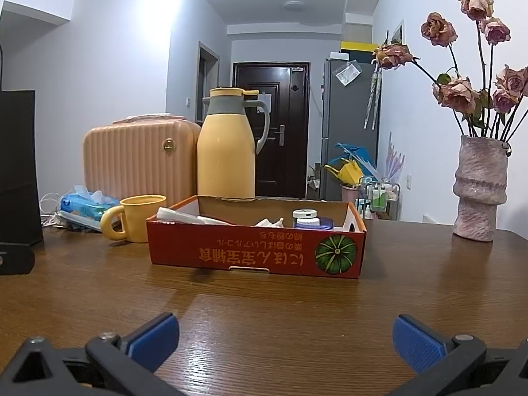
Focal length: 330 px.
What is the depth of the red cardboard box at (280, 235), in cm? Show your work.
Actual size ≈ 32.4 cm
Edges: (147, 227), (365, 241)
Size in pixels = √((365 - 147)² + (241 - 227)²) = 218 px
Distance from the camera = focal length · actual size / size in pixels = 330 · 32.4 / 218 = 49.0 cm
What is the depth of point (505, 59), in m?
0.770
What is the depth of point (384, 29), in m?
2.574
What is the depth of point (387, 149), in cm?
266.4
